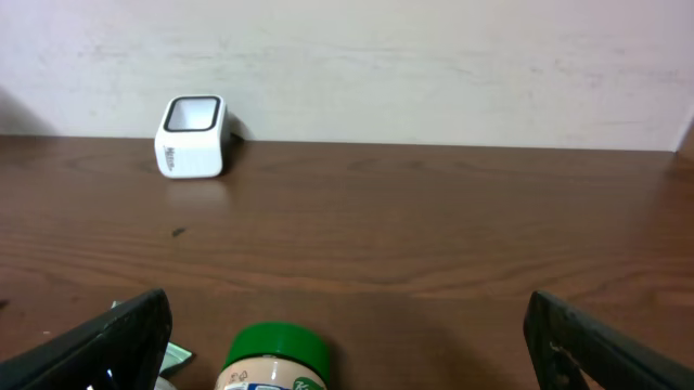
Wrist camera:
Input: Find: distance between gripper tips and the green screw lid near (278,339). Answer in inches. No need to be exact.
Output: approx 5 in
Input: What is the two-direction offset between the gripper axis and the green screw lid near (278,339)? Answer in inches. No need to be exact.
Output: left: 2 in; down: 4 in
